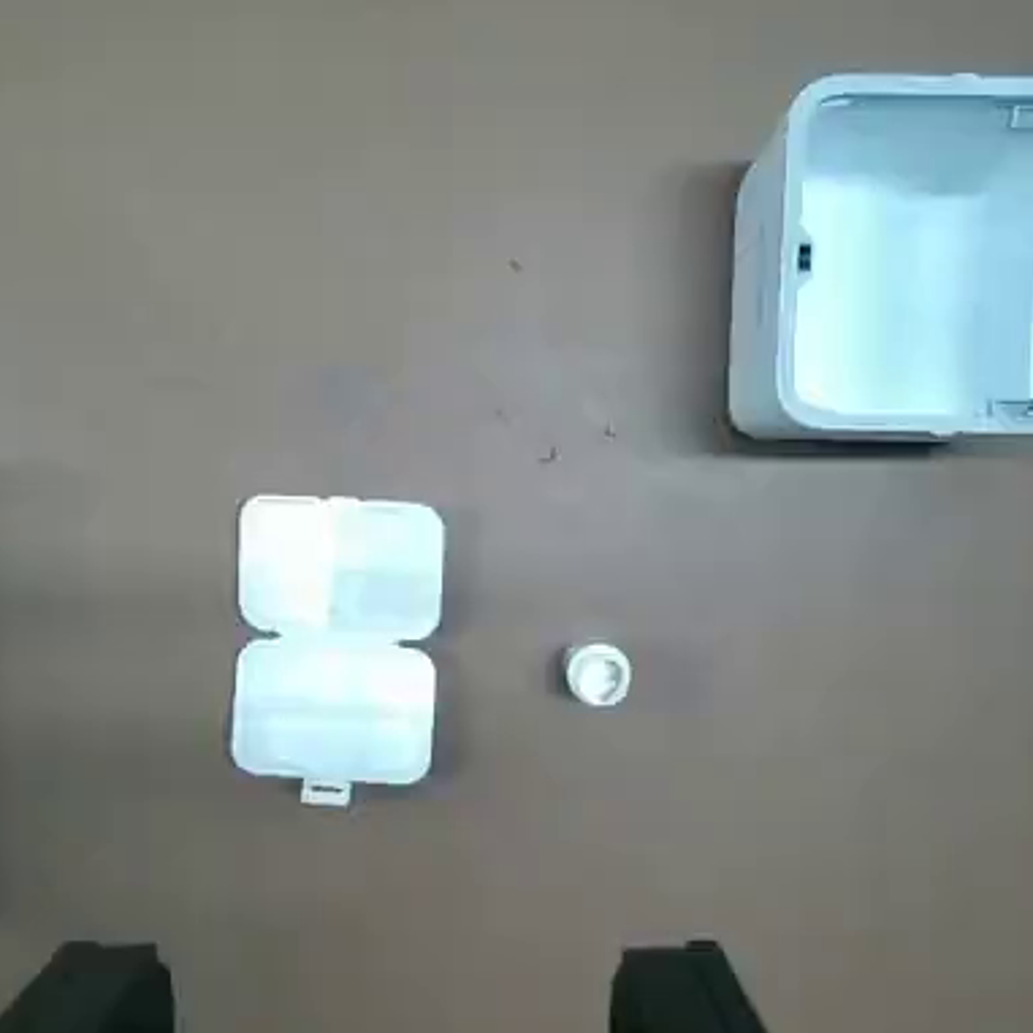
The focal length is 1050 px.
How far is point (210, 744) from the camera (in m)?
0.600
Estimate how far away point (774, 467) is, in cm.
57.5
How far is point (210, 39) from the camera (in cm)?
55.0
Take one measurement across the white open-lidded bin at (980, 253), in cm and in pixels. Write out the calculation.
Actual span ≈ 15.4 cm
Edge pixels: (999, 76), (1009, 431)
Span in the image = sqrt((1009 - 999)^2 + (431 - 76)^2) = 355 px
